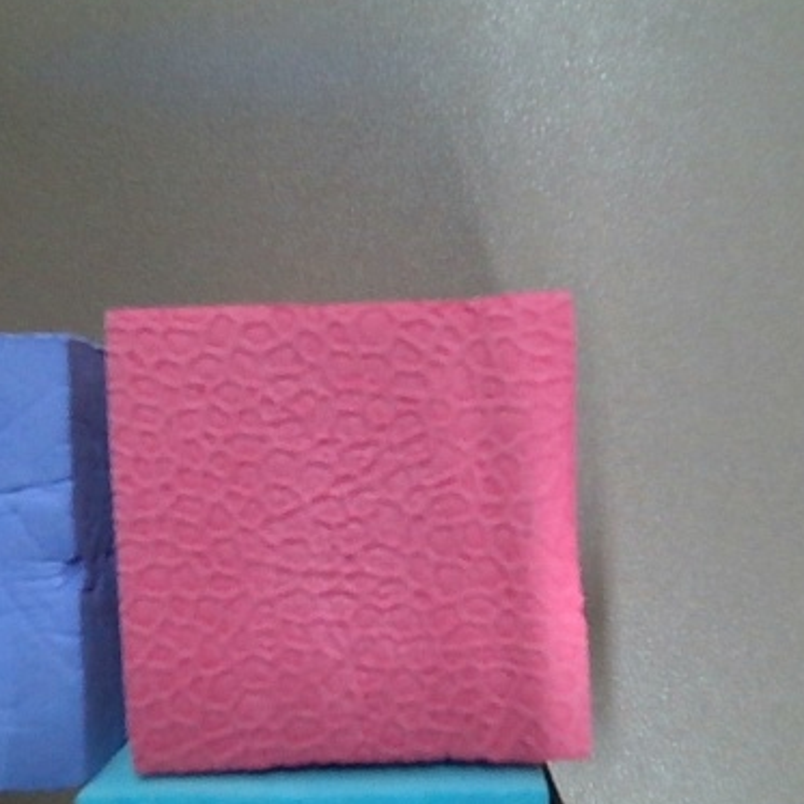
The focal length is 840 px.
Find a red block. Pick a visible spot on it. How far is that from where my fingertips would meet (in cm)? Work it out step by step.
Where the fingertips would meet: at (347, 759), depth ≈ 16.4 cm
Red block: at (350, 591), depth ≈ 11.0 cm
Forward = object depth − fingertip depth = 11.0 − 16.4 = -5.4 cm
Right of the fingertips ≈ 0.4 cm
Down from the fingertips ≈ -4.2 cm
Distance = √(forward² + right² + down²) = √((-5.4)² + 0.4² + (-4.2)²) = 6.9 cm
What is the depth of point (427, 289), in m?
0.161
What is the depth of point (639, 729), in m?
0.161
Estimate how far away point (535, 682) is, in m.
0.109
